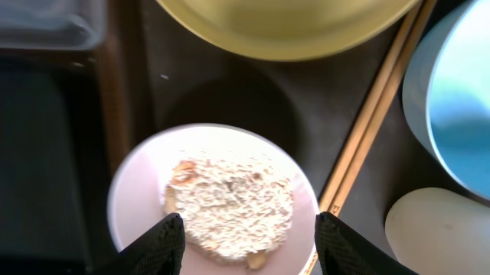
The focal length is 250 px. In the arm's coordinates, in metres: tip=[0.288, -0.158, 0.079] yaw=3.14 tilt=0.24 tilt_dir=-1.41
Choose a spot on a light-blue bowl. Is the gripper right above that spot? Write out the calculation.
Light-blue bowl: at (446, 84)
Going straight down, the gripper lands at: (249, 163)
Gap right in the image: about 0.123 m
Gap up in the image: about 0.054 m
Image right, in the arm's axes = (cos(yaw), sin(yaw)) = (cos(3.14), sin(3.14)) = (-1.000, 0.002)
Image up, in the arm's axes = (-sin(yaw), cos(yaw)) = (-0.002, -1.000)
Move = gap right * image right + gap up * image up = 0.123 * (-1.000, 0.002) + 0.054 * (-0.002, -1.000) = (-0.123, -0.054) m
Goal = tip + move = (0.288, -0.158) + (-0.123, -0.054) = (0.165, -0.212) m
Distance to move = sqrt((-0.123)^2 + (-0.054)^2) = 0.134 m
Lined up (within 0.02 m)? 0.134 >= 0.02, so no
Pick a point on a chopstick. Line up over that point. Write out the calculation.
Chopstick: at (383, 88)
Going straight down, the gripper lands at: (249, 163)
Gap right in the image: about 0.087 m
Gap up in the image: about 0.051 m
Image right, in the arm's axes = (cos(yaw), sin(yaw)) = (cos(3.14), sin(3.14)) = (-1.000, 0.002)
Image up, in the arm's axes = (-sin(yaw), cos(yaw)) = (-0.002, -1.000)
Move = gap right * image right + gap up * image up = 0.087 * (-1.000, 0.002) + 0.051 * (-0.002, -1.000) = (-0.087, -0.051) m
Goal = tip + move = (0.288, -0.158) + (-0.087, -0.051) = (0.201, -0.209) m
Distance to move = sqrt((-0.087)^2 + (-0.051)^2) = 0.101 m
Lined up before the move (within 0.02 m)? 0.101 >= 0.02, so no
